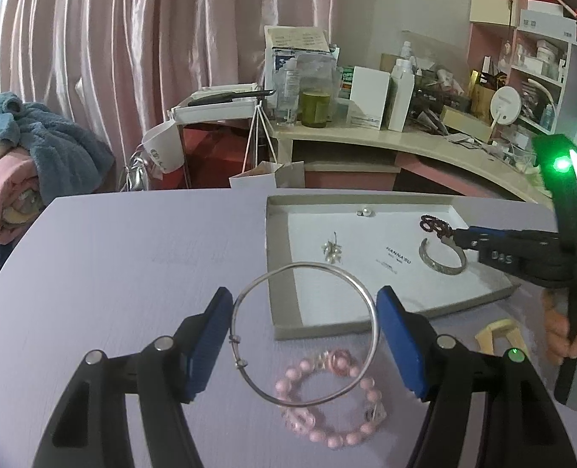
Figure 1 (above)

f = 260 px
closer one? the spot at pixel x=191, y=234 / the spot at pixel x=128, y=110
spot at pixel x=191, y=234
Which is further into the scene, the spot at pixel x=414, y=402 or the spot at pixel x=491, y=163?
spot at pixel x=491, y=163
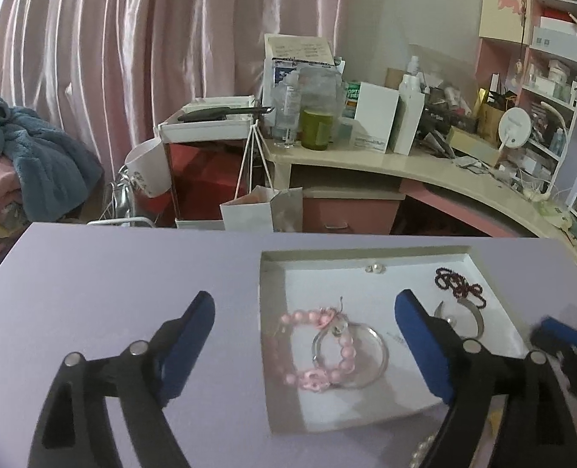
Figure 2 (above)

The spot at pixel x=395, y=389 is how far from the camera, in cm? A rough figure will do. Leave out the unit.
19
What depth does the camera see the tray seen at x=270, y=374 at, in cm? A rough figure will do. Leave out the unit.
20
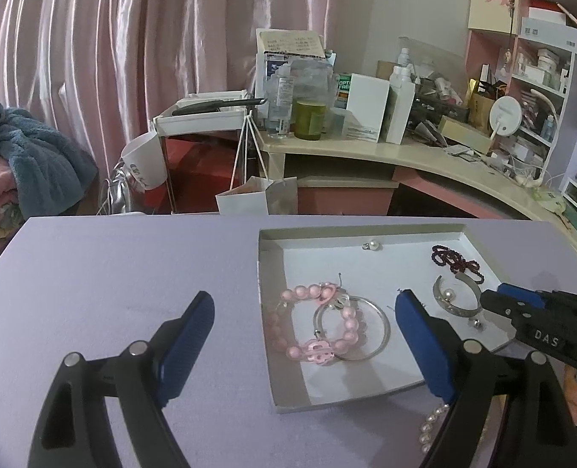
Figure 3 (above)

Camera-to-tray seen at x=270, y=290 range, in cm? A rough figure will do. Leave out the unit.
25
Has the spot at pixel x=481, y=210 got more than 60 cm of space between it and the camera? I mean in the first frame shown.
No
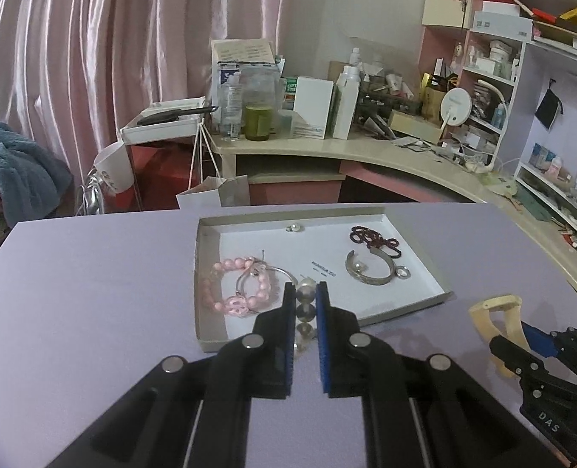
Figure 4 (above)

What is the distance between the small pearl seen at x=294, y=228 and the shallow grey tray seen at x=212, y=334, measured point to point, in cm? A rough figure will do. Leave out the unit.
20
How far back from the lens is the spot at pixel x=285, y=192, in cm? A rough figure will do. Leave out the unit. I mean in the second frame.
60
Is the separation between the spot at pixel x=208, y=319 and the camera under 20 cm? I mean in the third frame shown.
Yes
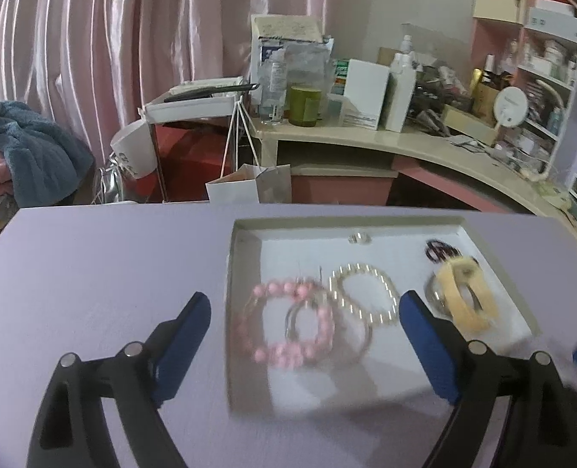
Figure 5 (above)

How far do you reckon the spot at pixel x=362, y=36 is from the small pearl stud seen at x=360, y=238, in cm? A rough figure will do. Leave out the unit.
89
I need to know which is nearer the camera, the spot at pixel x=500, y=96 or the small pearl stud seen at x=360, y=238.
small pearl stud seen at x=360, y=238
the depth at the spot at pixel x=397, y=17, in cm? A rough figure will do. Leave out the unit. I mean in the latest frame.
68
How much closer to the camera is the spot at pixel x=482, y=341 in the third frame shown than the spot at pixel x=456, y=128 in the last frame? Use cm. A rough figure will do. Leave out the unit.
52
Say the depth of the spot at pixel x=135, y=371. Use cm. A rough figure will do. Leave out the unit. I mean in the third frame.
6
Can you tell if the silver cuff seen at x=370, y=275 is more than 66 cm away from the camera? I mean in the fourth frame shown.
No
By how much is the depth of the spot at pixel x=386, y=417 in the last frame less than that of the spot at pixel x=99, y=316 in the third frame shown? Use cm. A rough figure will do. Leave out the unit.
6
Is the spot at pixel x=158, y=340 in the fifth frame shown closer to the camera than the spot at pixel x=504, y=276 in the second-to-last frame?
Yes
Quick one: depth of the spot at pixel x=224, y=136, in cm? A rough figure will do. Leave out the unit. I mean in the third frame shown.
72
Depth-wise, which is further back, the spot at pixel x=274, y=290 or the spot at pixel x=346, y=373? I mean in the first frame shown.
spot at pixel x=274, y=290
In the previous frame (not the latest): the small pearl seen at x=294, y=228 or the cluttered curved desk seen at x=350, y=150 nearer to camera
small pearl
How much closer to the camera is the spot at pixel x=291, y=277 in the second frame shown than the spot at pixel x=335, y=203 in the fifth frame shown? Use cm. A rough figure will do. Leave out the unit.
44
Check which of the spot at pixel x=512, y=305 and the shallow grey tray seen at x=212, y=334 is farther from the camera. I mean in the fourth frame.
shallow grey tray seen at x=212, y=334
